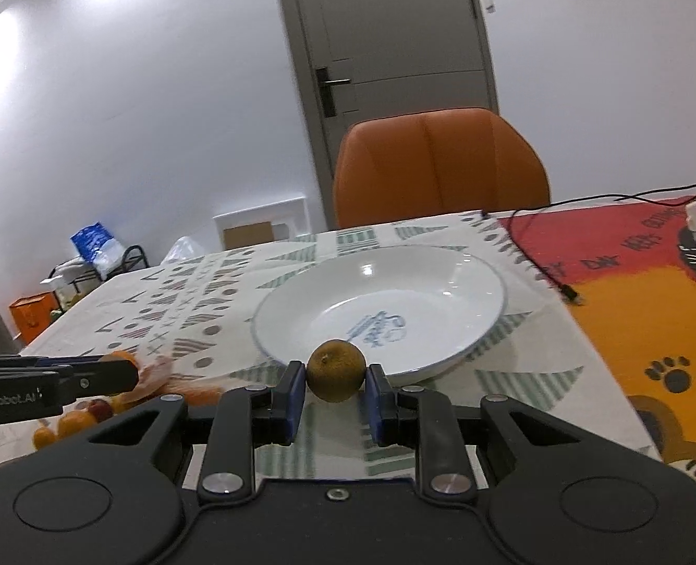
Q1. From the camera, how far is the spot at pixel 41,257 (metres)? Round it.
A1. 1.90

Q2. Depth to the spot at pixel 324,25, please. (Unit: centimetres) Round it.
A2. 145

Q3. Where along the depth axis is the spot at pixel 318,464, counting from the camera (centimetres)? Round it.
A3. 22

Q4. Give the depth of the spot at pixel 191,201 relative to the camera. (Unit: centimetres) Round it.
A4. 179

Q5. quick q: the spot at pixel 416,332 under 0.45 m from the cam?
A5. Yep

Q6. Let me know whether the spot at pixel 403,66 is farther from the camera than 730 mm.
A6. Yep

